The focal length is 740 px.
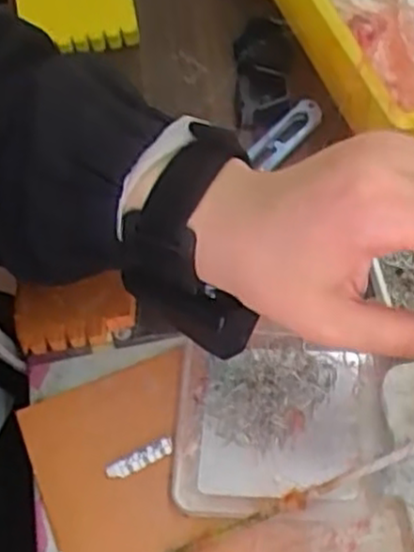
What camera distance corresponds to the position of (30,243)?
0.347m

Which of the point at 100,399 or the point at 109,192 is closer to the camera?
the point at 109,192

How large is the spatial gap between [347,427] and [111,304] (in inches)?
5.93

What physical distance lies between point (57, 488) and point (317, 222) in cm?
21.0

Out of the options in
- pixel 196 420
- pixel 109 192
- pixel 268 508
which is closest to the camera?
pixel 109 192

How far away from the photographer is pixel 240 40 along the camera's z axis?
522 mm

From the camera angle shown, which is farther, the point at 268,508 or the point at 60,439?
the point at 60,439

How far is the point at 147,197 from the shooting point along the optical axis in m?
0.330

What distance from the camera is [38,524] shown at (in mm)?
384

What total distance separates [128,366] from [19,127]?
0.150 meters

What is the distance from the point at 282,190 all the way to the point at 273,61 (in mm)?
237

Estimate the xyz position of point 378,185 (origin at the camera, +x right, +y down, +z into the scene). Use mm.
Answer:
(62, -32, 264)

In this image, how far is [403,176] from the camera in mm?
264

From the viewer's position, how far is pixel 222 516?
1.200 ft

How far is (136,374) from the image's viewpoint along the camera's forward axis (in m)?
0.415

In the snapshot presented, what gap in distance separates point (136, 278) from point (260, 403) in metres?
0.096

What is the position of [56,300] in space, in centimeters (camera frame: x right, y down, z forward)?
(-8.5, 1.5, 43.3)

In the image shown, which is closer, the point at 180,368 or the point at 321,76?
the point at 180,368

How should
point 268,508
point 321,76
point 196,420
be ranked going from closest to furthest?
point 268,508
point 196,420
point 321,76

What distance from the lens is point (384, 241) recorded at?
0.264 metres

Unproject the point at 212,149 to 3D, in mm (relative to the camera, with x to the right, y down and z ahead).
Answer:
(3, -56, 338)

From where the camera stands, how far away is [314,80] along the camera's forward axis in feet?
1.698

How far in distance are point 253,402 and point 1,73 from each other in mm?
202
